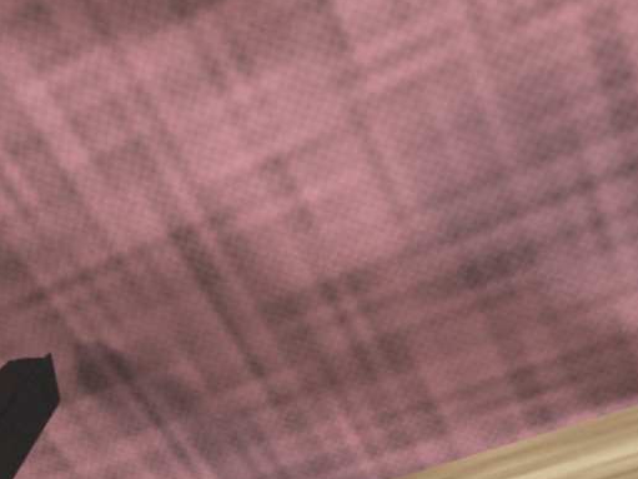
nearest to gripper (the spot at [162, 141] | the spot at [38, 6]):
The spot at [162, 141]
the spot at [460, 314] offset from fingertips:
Right: 0.015 meters, up: 0.009 meters, forward: 0.005 meters
